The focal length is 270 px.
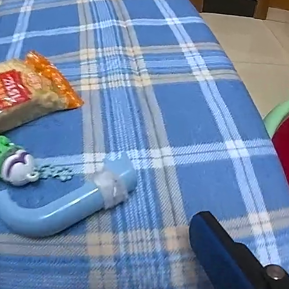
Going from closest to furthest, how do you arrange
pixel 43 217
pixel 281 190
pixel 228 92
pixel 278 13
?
1. pixel 43 217
2. pixel 281 190
3. pixel 228 92
4. pixel 278 13

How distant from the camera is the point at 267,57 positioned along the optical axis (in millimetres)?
1220

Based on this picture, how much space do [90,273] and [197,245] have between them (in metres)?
0.05

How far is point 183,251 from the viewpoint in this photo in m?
0.13

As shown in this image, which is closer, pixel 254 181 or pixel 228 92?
pixel 254 181

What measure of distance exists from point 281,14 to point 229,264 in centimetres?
198.3

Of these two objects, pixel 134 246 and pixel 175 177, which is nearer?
pixel 134 246

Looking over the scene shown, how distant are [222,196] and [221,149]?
0.100ft

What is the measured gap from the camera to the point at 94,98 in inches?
7.17

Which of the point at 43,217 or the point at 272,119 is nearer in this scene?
the point at 43,217

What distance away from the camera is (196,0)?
54.26 inches

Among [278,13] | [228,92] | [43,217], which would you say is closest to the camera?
[43,217]

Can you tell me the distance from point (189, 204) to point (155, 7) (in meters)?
0.22

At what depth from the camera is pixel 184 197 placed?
5.61 inches

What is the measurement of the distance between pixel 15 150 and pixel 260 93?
1.10 metres

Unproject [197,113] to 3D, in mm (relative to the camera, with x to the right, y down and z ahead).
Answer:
(36, -20, 178)

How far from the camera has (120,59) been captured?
20.7cm

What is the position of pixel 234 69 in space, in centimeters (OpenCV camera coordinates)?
(7.6, -5.9, 20.9)

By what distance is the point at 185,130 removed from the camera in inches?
6.67

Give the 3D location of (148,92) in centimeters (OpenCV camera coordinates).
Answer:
(0.4, -3.5, 18.6)

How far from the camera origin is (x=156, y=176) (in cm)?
14.9

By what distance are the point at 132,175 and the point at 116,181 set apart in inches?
0.43

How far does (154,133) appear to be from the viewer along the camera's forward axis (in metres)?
0.17
